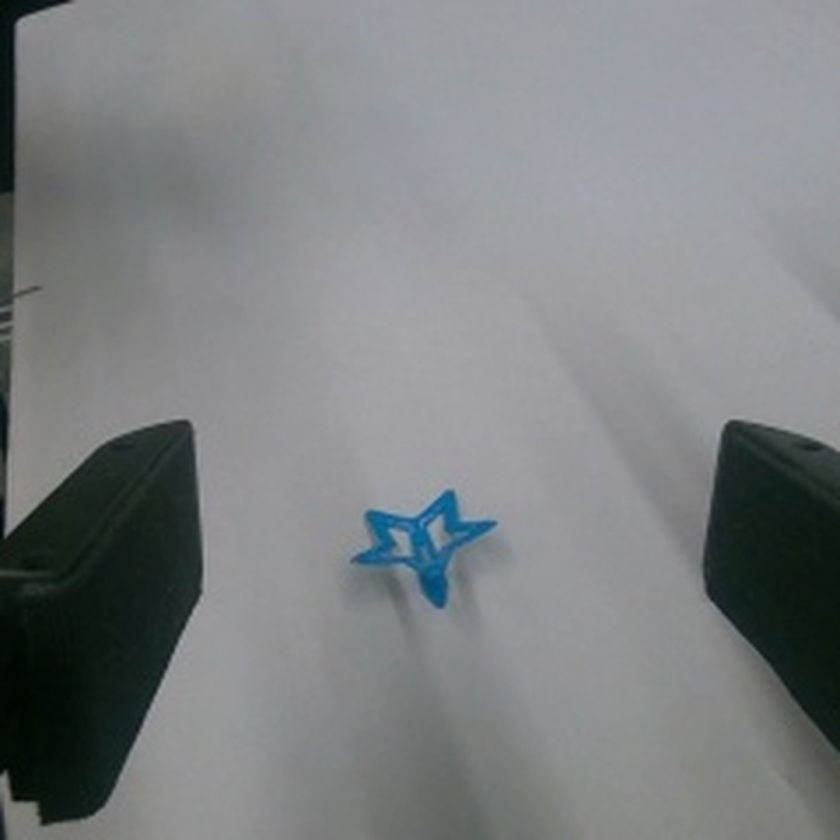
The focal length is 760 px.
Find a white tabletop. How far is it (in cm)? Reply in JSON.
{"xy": [334, 211], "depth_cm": 24.9}
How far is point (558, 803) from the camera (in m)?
0.138
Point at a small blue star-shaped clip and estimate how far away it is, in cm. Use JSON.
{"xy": [421, 544], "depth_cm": 17.1}
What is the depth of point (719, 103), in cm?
26.5
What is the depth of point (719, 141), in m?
0.252
